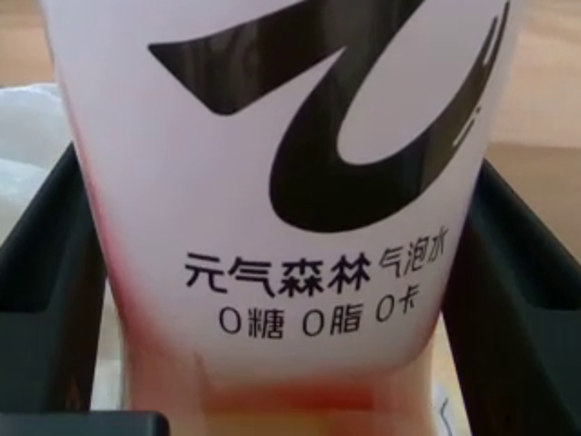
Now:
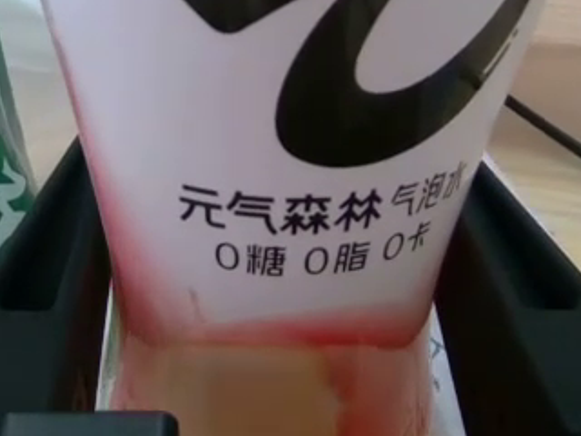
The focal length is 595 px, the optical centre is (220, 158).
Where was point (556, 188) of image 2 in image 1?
hidden
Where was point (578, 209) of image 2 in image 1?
hidden
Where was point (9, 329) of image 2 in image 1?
on the gripper
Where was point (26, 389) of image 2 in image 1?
on the gripper
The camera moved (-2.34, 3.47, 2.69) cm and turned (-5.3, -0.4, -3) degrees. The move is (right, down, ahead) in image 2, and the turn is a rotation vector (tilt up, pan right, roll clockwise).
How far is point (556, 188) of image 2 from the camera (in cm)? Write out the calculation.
Same point in image 1: hidden, so can't triangulate
Depth by eye ≈ 24.4 cm
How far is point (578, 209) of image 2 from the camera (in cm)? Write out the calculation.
Same point in image 1: hidden, so can't triangulate
Depth by eye ≈ 23.2 cm
